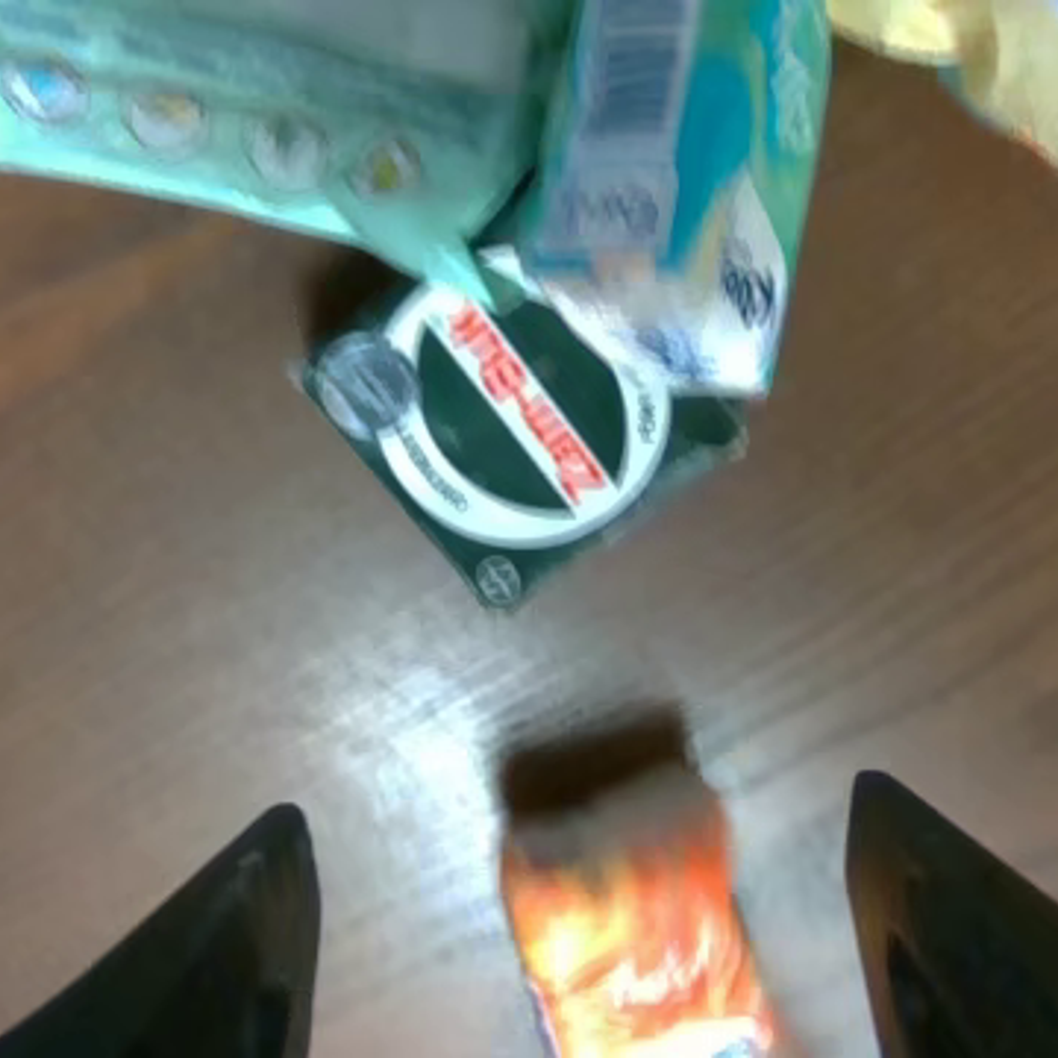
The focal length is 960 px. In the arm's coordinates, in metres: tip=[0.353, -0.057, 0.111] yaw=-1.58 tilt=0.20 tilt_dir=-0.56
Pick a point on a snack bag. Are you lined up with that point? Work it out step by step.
Snack bag: at (615, 871)
Spot straight below the gripper: (502, 573)
Error right in the picture: about 0.026 m
Error up in the picture: about -0.077 m
Picture right, in the arm's axes = (cos(yaw), sin(yaw)) = (cos(-1.58), sin(-1.58)) = (-0.009, -1.000)
Picture up, in the arm's axes = (-sin(yaw), cos(yaw)) = (1.000, -0.009)
Move = error right * picture right + error up * picture up = 0.026 * (-0.009, -1.000) + (-0.077) * (1.000, -0.009) = (-0.077, -0.025) m
Target = tip + move = (0.353, -0.057) + (-0.077, -0.025) = (0.276, -0.082) m
Distance to move = sqrt((-0.077)^2 + (-0.025)^2) = 0.081 m
Lined up (within 0.02 m)? 0.081 >= 0.02, so no
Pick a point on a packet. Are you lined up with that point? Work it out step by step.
Packet: at (683, 142)
Spot straight below the gripper: (502, 573)
Error right in the picture: about 0.023 m
Error up in the picture: about 0.075 m
Picture right, in the arm's axes = (cos(yaw), sin(yaw)) = (cos(-1.58), sin(-1.58)) = (-0.009, -1.000)
Picture up, in the arm's axes = (-sin(yaw), cos(yaw)) = (1.000, -0.009)
Move = error right * picture right + error up * picture up = 0.023 * (-0.009, -1.000) + 0.075 * (1.000, -0.009) = (0.075, -0.024) m
Target = tip + move = (0.353, -0.057) + (0.075, -0.024) = (0.428, -0.081) m
Distance to move = sqrt(0.075^2 + (-0.024)^2) = 0.079 m
Lined up (within 0.02 m)? 0.079 >= 0.02, so no
